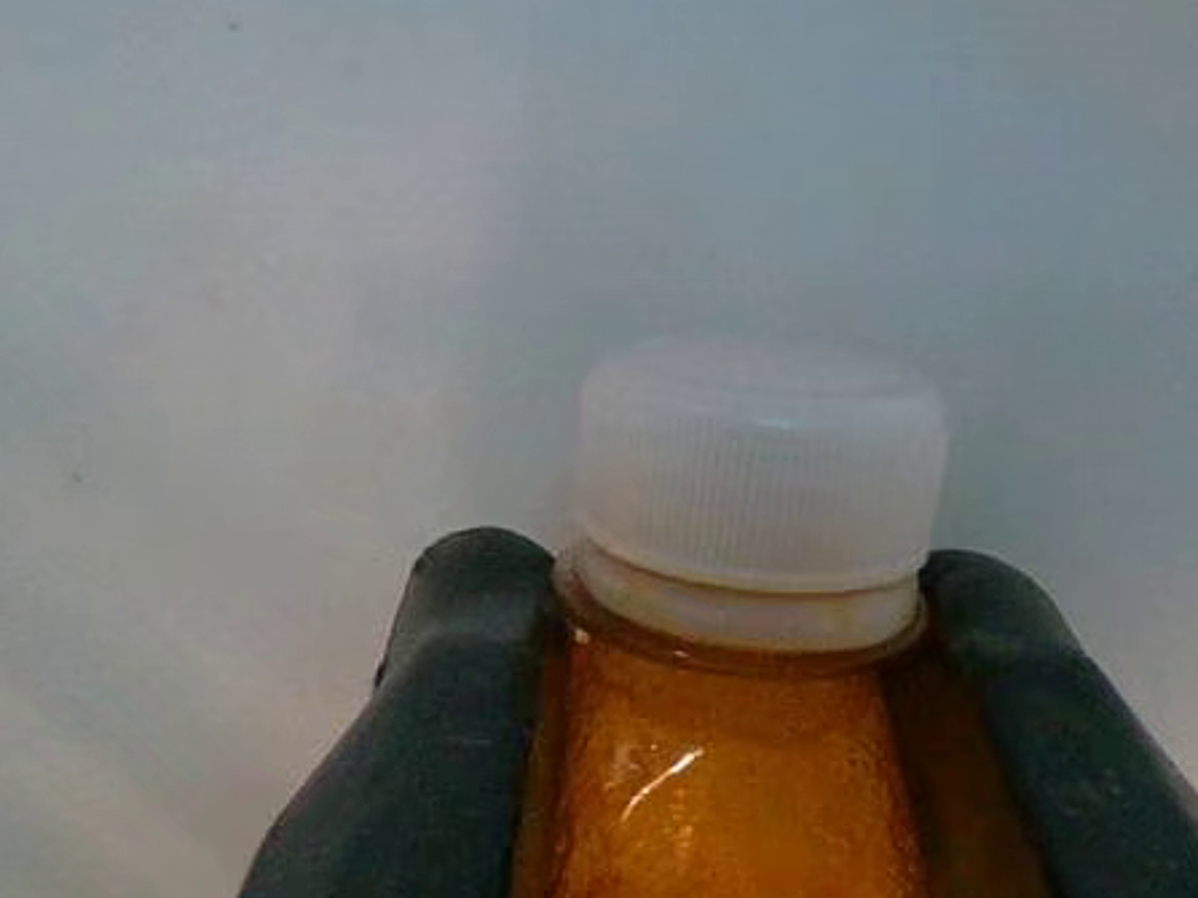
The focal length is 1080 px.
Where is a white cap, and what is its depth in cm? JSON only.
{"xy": [765, 467], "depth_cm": 7.6}
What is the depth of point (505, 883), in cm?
6.0
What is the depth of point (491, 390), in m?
0.099
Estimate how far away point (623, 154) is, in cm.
9.0
